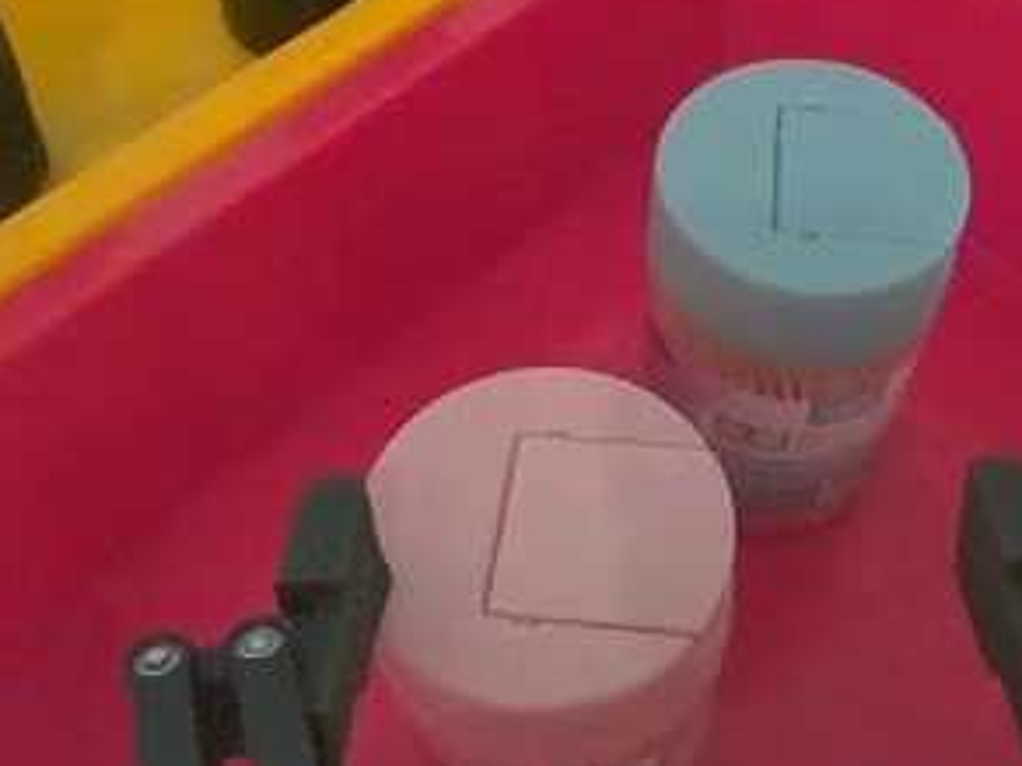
1. Before I do anything, I need to know how wide the blue-grey lid near (806, 218) is.
about 43 mm
2. In this picture, how far from the camera is the pink lid near (614, 568)?
about 159 mm
